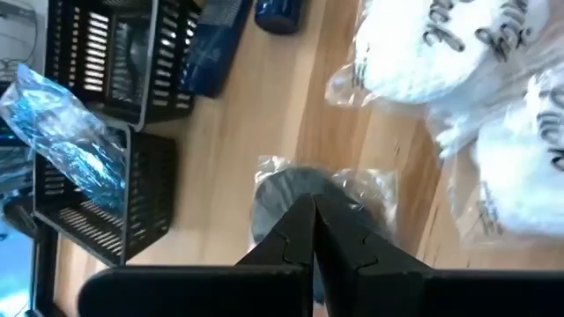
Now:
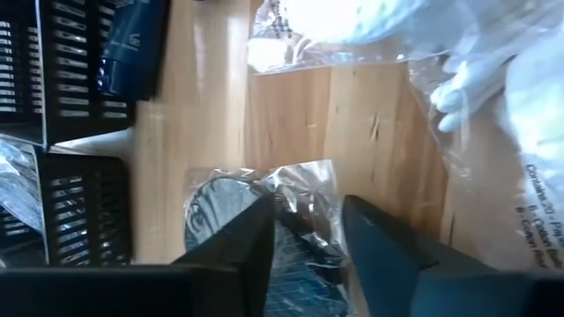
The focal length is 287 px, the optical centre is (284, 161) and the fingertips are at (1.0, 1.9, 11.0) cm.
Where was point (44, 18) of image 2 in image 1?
[157, 29]
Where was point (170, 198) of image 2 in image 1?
[220, 174]
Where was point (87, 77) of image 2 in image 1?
[171, 75]
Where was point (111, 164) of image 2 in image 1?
[170, 144]
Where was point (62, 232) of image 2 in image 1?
[135, 196]
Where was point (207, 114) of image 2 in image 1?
[266, 117]
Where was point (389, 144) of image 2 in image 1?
[408, 159]
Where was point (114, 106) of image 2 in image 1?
[182, 99]
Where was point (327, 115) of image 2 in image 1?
[365, 136]
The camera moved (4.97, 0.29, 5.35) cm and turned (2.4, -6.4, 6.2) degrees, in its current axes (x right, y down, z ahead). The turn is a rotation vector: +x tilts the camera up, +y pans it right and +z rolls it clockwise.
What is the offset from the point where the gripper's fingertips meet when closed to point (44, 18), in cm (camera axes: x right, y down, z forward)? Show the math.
In image 1: (157, 29)
Lens distortion: small
With the camera's turn undone = (157, 29) rotated by (-2.4, 6.4, -6.2) degrees = (184, 60)
Disparity in x = 184 − 44 = 140 px
Pixels from centre = 184 − 284 = -100 px
Depth = (focal length × move right − pixels from centre × move ahead) ÷ disparity = (287 × 4.97 − (-100) × 5.35) ÷ 140 = (1426.39 − (-535)) ÷ 140 = 1961.39 ÷ 140 = 14.0 cm
Right of the camera ≈ -11.9 cm
Down from the camera ≈ -7.1 cm
From the fingertips = (right, down, depth) − fingertips = (-11.9, -7.1, 14.0) − (1.0, 1.9, 11.0) = (-12.9, -9.0, 3.0) cm
Would closing now pinch that exact spot? no
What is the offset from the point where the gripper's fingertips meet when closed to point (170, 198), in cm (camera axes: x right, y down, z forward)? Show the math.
In image 1: (220, 174)
Lens distortion: small
With the camera's turn undone = (220, 174) rotated by (-2.4, 6.4, -6.2) degrees = (255, 191)
Disparity in x = 255 − 170 = 85 px
Pixels from centre = 255 − 284 = -29 px
Depth = (focal length × move right − pixels from centre × move ahead) ÷ disparity = (287 × 4.97 − (-29) × 5.35) ÷ 85 = (1426.39 − (-155.15)) ÷ 85 = 1581.54 ÷ 85 = 18.6 cm
Right of the camera = (x − centre x) × depth ÷ focal length = (170 − 284) × 18.6 ÷ 287 = -7.4 cm
Down from the camera = (y − centre y) × depth ÷ focal length = (198 − 161) × 18.6 ÷ 287 = 2.4 cm
From the fingertips = (right, down, depth) − fingertips = (-7.4, 2.4, 18.6) − (1.0, 1.9, 11.0) = (-8.4, 0.5, 7.6) cm
Would closing now pinch that exact spot? no
